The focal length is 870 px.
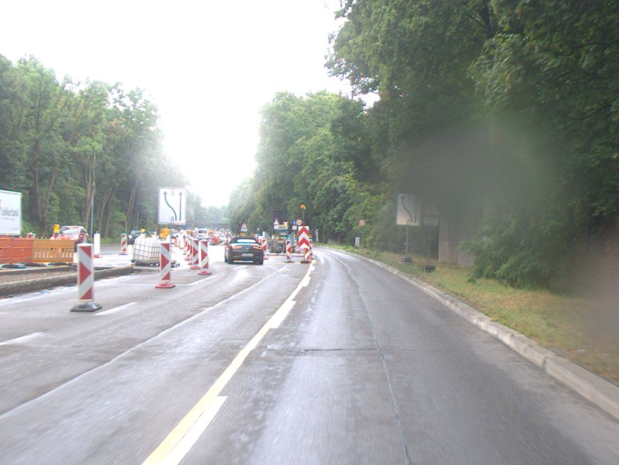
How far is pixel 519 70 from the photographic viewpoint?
16715 mm

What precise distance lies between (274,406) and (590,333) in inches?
216

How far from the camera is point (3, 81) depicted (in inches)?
2589

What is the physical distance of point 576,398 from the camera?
822 cm

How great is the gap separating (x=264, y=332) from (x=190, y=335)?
118cm

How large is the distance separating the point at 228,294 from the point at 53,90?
63964 mm

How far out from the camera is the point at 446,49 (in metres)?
29.7

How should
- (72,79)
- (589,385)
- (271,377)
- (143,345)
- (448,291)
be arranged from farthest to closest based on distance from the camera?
(72,79)
(448,291)
(143,345)
(271,377)
(589,385)

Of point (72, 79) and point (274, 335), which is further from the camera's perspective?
point (72, 79)

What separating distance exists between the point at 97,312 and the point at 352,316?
487 cm

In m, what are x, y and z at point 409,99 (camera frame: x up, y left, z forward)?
(7.51, -5.92, 50.96)

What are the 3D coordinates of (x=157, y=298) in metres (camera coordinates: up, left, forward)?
(-1.46, 3.51, 20.44)

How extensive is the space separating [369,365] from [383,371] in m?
0.43

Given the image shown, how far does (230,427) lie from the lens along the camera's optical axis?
6.96 m

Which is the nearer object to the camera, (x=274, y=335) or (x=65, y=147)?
(x=274, y=335)

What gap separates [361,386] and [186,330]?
17.6ft

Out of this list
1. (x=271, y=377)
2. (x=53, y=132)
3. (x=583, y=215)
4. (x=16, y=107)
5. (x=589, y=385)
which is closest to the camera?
(x=589, y=385)

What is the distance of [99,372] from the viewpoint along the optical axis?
9.78 m

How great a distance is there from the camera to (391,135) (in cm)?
5216

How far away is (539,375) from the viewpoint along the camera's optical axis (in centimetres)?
940

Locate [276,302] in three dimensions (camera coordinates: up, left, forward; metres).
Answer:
(-1.51, 0.73, 19.57)

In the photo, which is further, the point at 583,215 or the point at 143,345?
the point at 583,215

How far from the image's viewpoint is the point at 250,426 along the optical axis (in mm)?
7010
